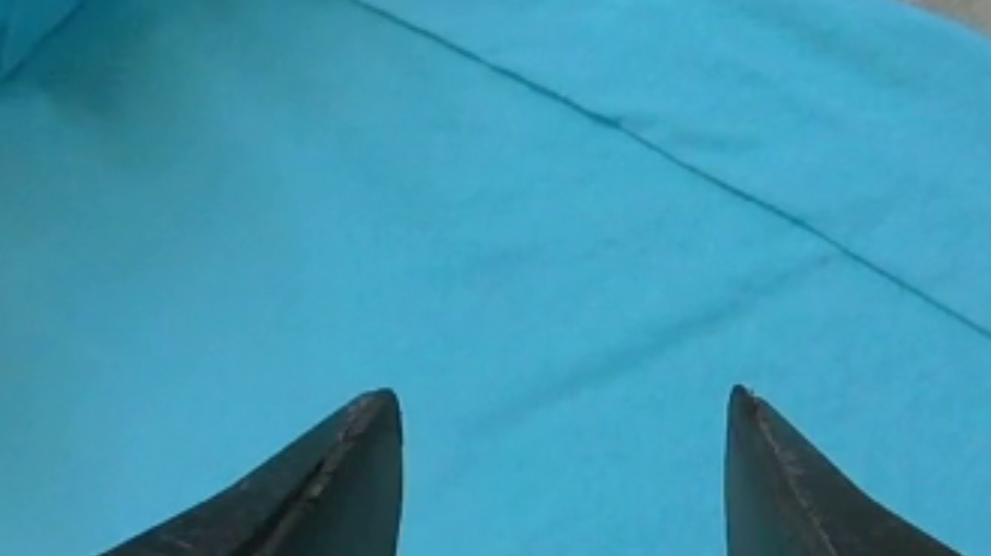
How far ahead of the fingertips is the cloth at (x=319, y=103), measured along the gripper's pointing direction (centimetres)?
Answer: 26.2
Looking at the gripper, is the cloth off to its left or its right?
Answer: left
